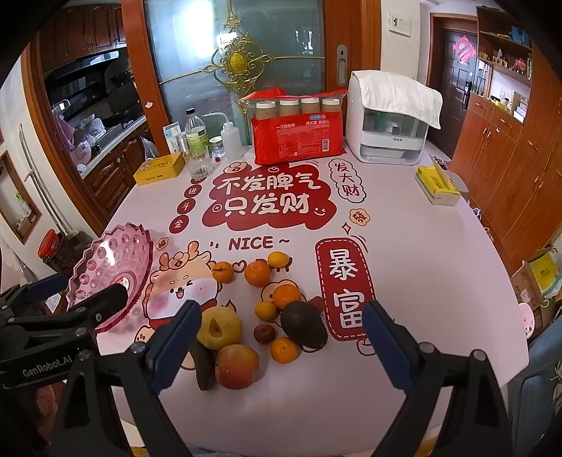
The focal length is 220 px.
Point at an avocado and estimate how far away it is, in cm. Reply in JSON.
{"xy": [301, 321], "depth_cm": 28.0}
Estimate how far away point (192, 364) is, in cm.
28.8
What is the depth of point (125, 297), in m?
0.120
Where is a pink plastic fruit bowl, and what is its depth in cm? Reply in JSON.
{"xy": [119, 257], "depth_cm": 41.5}
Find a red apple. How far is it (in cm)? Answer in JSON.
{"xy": [237, 360], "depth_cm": 24.1}
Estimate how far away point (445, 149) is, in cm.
195.0
